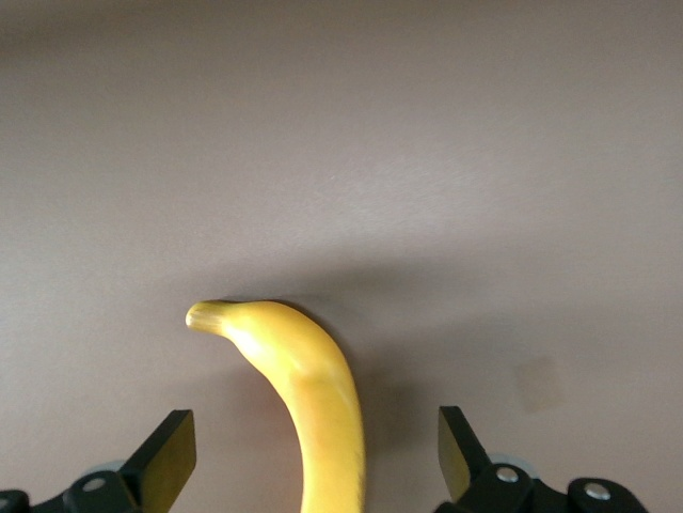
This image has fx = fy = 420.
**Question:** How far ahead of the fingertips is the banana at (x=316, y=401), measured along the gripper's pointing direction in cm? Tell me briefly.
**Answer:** 4.4 centimeters along the approach axis.

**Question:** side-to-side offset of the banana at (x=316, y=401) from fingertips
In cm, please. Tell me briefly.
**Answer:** Close to 0.4 centimeters to the left.

